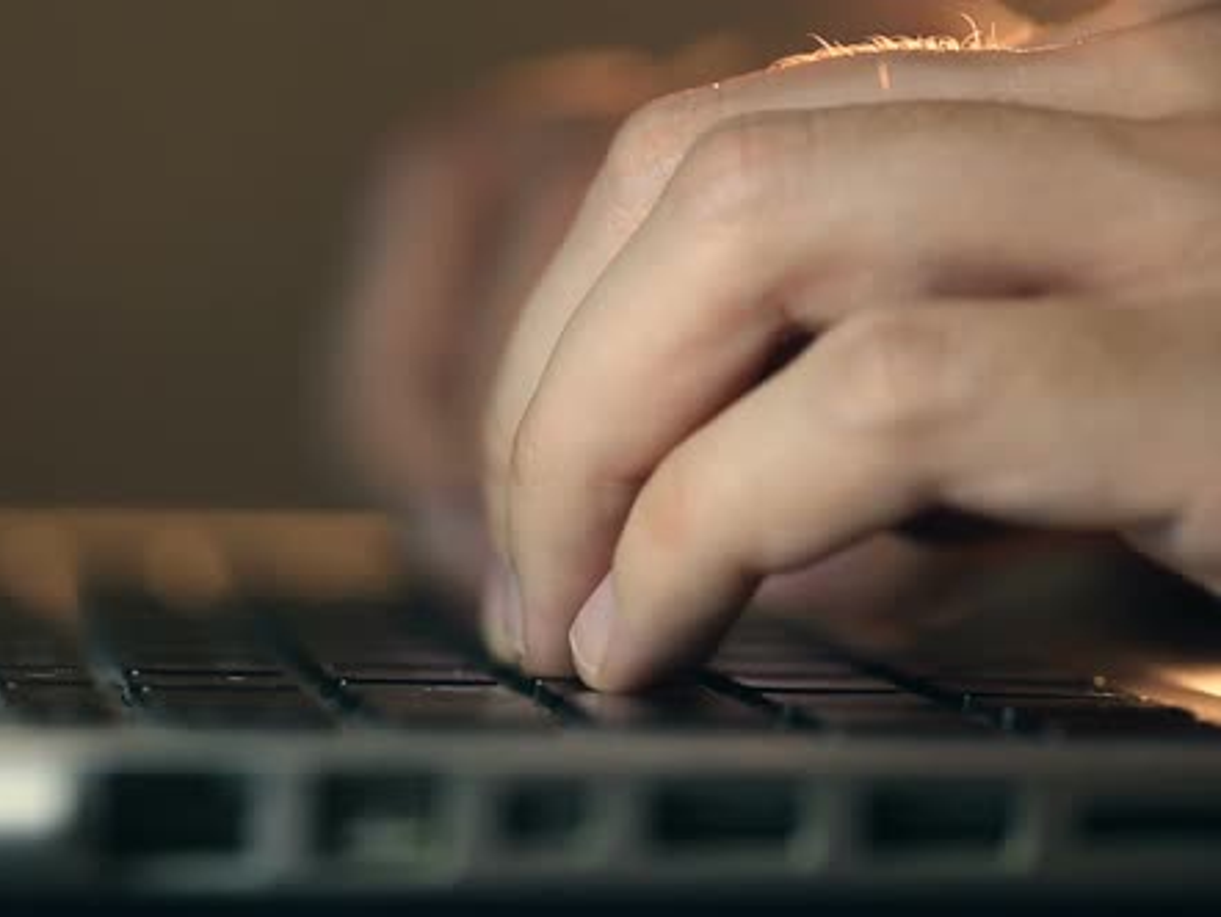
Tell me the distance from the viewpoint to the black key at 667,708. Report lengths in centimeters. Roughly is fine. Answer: Estimated at 22 centimeters.
